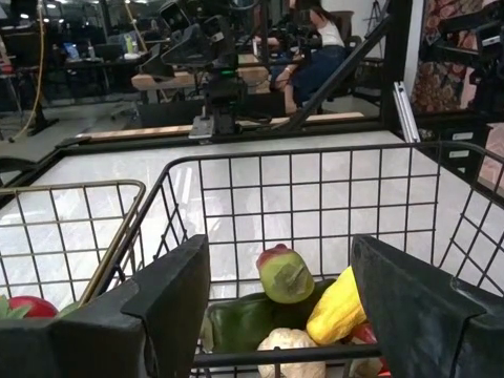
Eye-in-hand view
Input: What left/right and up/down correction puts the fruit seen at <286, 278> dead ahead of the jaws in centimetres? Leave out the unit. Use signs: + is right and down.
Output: (2, 8)
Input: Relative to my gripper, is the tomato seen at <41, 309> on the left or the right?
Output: left
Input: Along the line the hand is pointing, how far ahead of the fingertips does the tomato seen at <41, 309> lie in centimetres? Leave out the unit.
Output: 10
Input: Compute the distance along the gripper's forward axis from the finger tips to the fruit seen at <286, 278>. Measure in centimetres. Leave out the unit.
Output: 11
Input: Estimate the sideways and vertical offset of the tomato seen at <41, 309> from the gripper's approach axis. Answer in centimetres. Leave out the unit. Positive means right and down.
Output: (-16, 10)
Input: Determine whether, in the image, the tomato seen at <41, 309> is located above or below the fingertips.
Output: below
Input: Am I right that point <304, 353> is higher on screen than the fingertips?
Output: no
